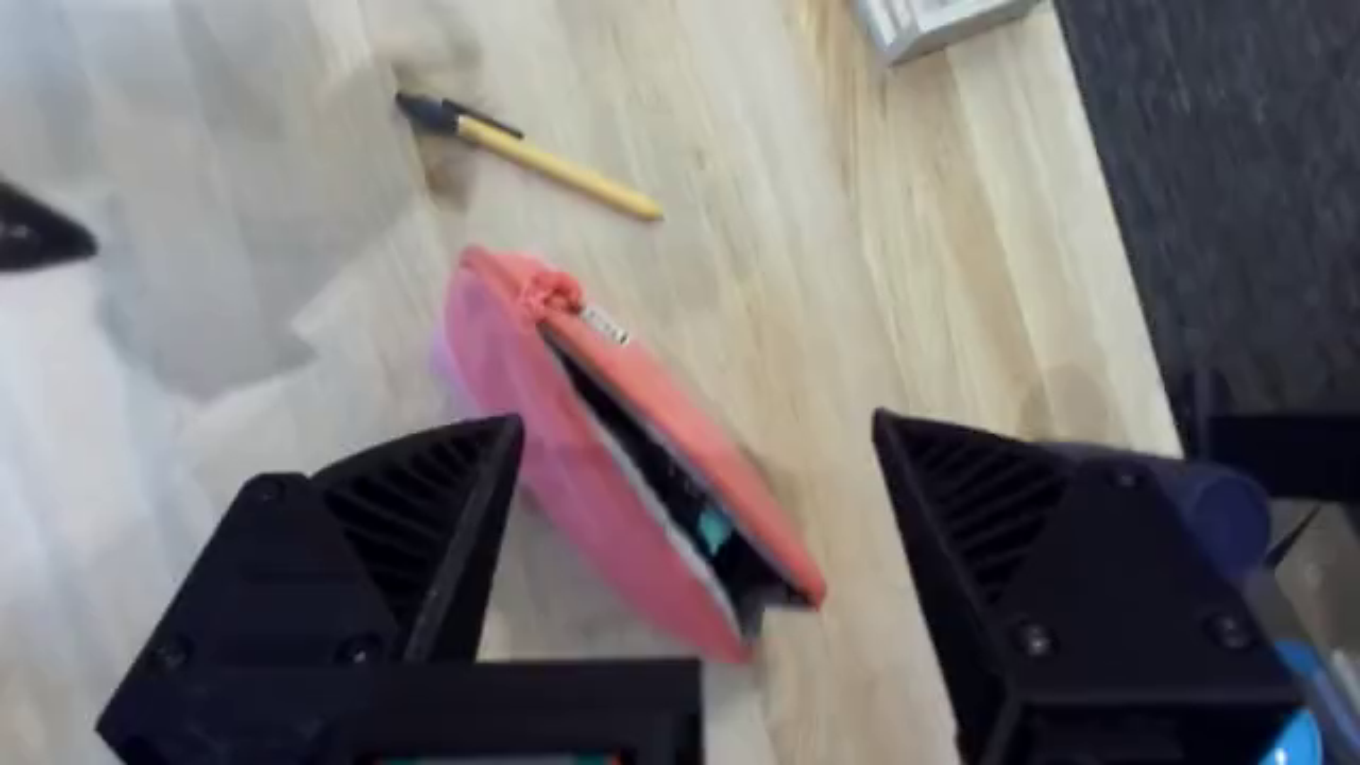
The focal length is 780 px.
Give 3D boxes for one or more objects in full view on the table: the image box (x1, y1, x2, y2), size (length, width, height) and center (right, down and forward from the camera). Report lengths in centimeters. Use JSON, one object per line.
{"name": "pink pencil case", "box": [444, 246, 827, 661], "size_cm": [22.0, 7.9, 9.4], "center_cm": [-3.1, 3.5, 36.8]}

